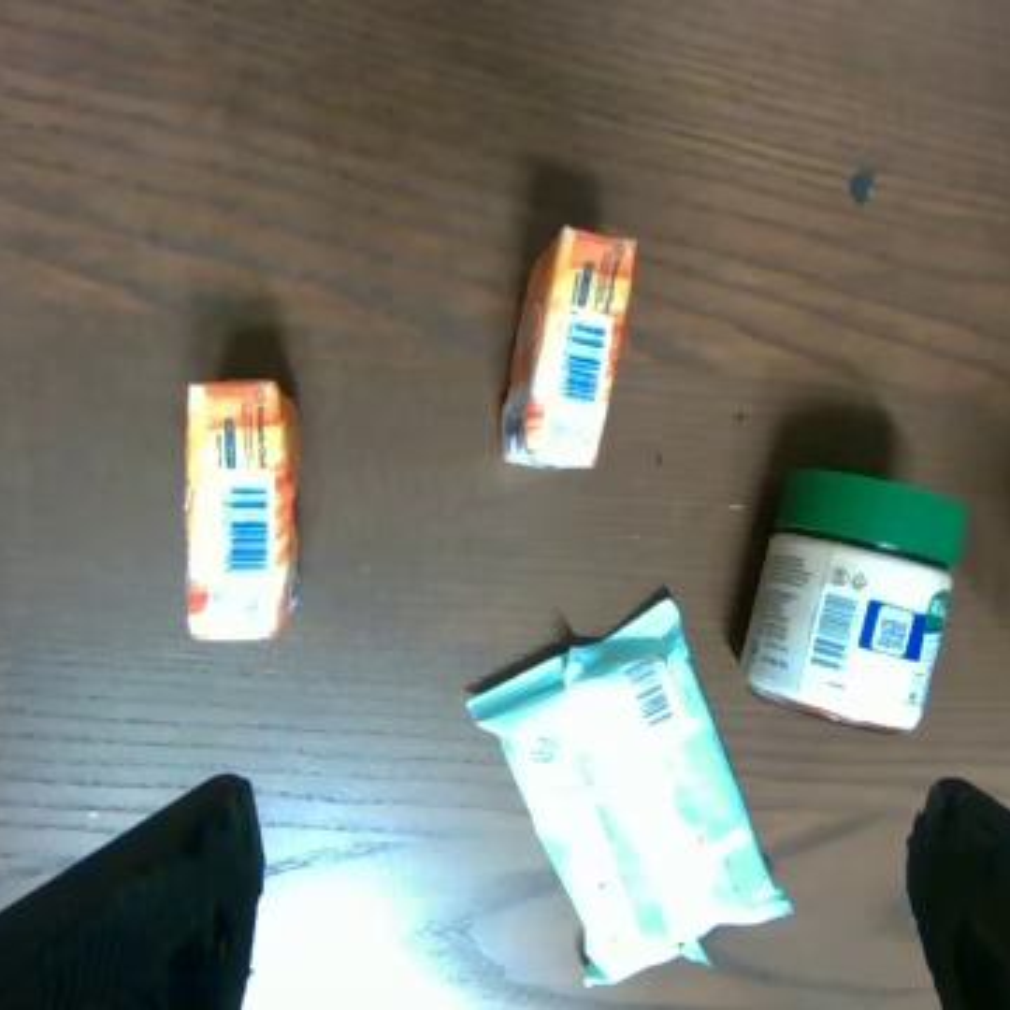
Input: Is the green-lidded jar narrower than 160 millimetres or not? Yes or no?
Output: yes
Input: Relative to the green-lidded jar, is the packet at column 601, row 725 on the left or the right in the image?
Output: left
Input: Considering only the image's vertical axis, to reach the green-lidded jar, which way does the packet need to move?
Output: up
